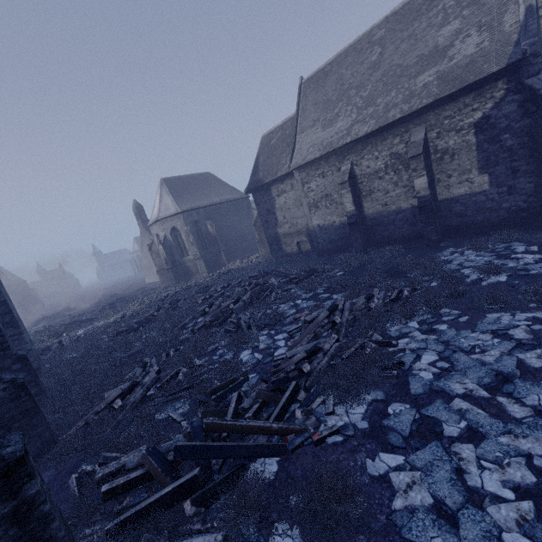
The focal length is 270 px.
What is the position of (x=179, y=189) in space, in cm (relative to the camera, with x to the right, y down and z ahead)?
(-1066, -955, 3228)

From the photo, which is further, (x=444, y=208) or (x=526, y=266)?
(x=444, y=208)

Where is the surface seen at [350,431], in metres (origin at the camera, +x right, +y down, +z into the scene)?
(1.38, 2.81, 4.79)

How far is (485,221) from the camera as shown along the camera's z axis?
13.5 m

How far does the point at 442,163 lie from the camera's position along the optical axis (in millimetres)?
13978

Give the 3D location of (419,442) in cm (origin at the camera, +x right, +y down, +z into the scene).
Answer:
(230, 266, 423)

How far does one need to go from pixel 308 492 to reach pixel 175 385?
5238 mm

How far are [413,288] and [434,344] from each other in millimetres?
3584

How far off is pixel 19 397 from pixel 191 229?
2562 centimetres

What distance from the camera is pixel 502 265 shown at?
8.87m

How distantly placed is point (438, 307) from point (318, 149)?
14180 millimetres

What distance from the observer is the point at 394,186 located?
52.5 ft

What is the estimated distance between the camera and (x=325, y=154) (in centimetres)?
1797

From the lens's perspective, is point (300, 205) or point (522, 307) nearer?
point (522, 307)

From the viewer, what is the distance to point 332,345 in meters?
7.01

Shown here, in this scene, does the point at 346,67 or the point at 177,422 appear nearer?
the point at 177,422

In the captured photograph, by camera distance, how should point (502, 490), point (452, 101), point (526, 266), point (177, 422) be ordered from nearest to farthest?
point (502, 490), point (177, 422), point (526, 266), point (452, 101)

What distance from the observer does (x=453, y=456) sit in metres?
3.84

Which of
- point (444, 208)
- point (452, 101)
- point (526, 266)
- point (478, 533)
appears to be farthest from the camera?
point (444, 208)

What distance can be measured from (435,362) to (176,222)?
2899 centimetres

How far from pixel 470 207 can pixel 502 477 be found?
1387 cm

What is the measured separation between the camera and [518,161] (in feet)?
39.5

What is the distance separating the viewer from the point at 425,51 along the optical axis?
1413cm
